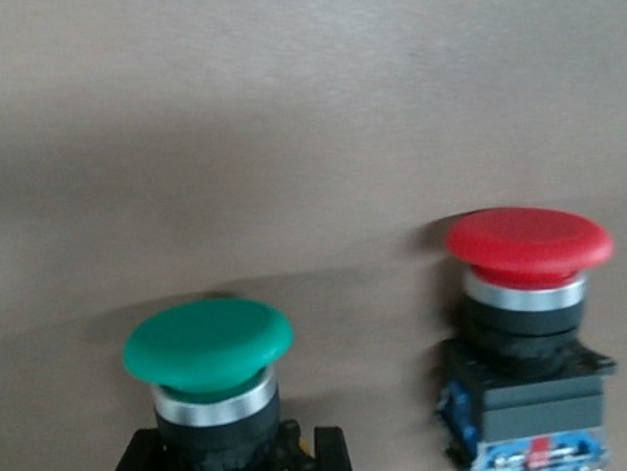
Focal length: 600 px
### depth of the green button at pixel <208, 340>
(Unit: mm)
roughly 127 millimetres

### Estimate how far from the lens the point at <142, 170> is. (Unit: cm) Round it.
roughly 15 centimetres

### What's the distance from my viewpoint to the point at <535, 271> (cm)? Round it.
roughly 14 centimetres

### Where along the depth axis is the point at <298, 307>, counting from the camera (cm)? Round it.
roughly 16 centimetres

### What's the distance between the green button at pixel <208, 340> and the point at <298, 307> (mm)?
roughly 39 millimetres

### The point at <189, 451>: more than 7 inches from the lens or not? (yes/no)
no

